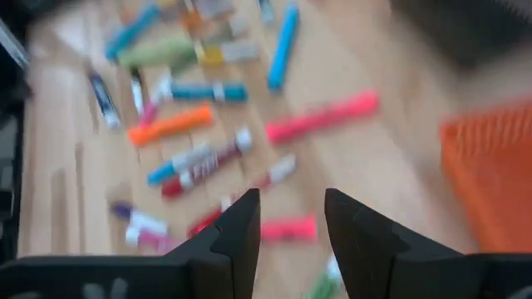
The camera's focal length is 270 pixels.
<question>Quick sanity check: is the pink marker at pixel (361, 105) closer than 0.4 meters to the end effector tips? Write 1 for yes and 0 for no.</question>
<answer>1</answer>
